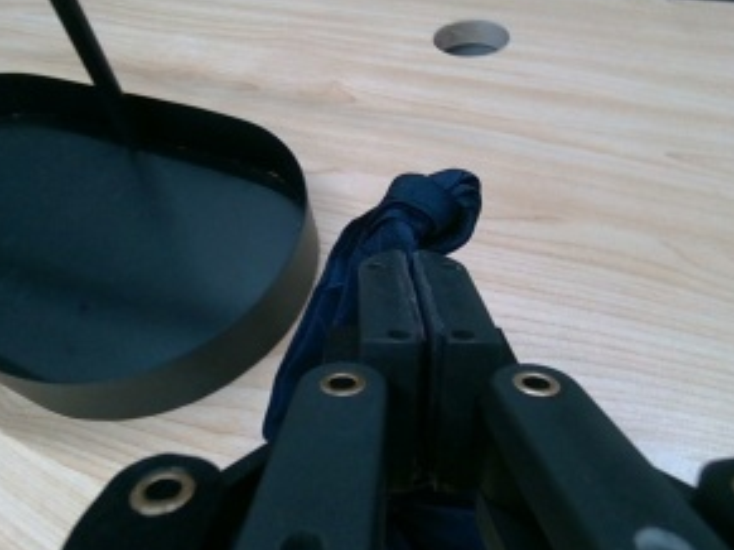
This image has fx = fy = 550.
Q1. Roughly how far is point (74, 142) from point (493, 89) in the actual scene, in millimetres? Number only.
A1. 249

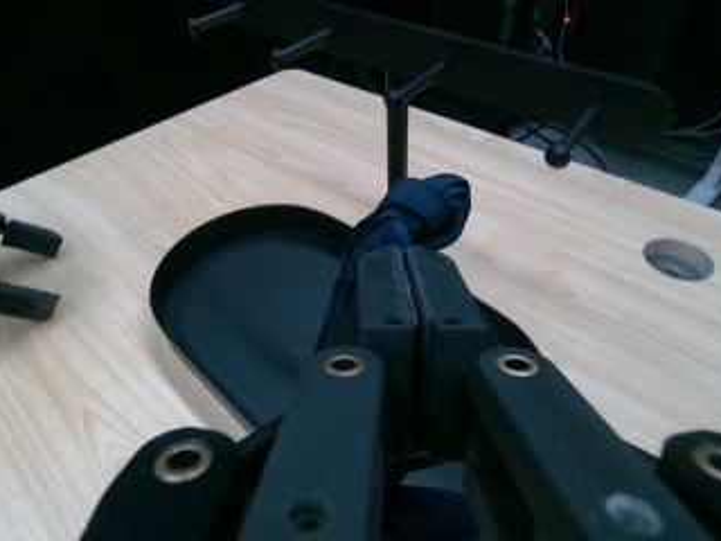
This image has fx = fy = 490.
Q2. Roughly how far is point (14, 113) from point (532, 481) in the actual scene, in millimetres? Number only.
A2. 1230

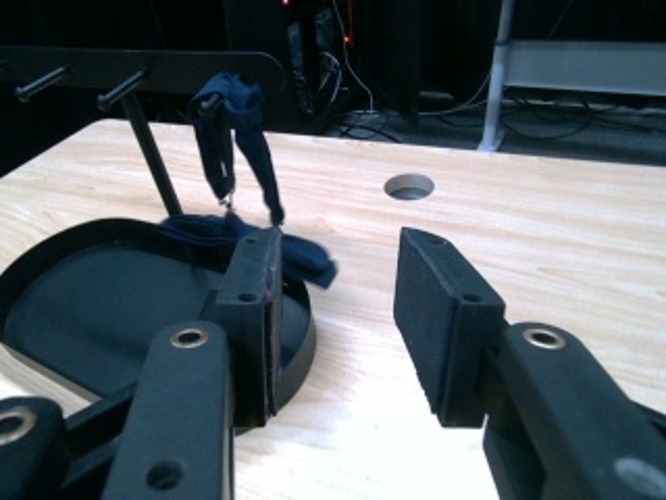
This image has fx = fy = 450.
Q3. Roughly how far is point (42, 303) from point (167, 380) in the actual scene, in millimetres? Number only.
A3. 406

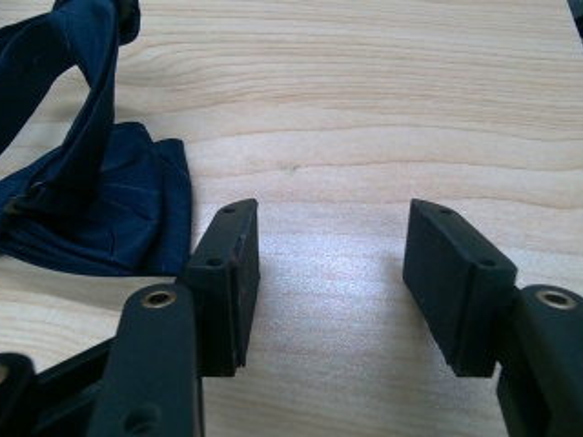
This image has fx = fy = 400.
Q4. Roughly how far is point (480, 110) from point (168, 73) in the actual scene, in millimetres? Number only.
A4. 116

